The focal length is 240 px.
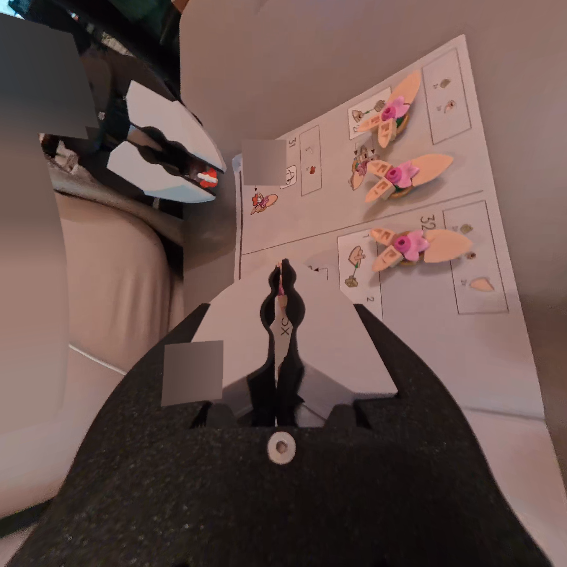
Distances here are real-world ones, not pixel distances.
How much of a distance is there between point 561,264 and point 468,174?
5.6 centimetres

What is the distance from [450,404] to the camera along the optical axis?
6.1 cm

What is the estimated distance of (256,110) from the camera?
0.777ft

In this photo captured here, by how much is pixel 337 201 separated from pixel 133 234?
0.23 m

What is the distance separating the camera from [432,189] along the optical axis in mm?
128

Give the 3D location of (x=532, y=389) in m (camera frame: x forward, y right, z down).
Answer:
(0.093, 0.097, 0.041)

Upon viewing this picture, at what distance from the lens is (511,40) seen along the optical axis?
11.9cm

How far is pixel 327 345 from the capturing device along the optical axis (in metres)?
0.08

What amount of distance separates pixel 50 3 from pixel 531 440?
4.406 ft

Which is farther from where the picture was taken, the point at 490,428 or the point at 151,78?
the point at 151,78

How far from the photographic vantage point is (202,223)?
0.26m

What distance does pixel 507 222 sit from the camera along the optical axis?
0.11 metres

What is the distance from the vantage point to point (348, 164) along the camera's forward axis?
0.532 feet

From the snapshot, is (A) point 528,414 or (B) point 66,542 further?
(A) point 528,414

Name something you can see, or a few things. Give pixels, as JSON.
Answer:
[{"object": "petal", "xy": [280, 285]}]

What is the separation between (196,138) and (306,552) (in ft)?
0.68

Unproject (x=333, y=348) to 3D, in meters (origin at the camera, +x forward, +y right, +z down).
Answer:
(0.076, 0.016, 0.021)

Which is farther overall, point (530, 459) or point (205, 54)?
point (205, 54)
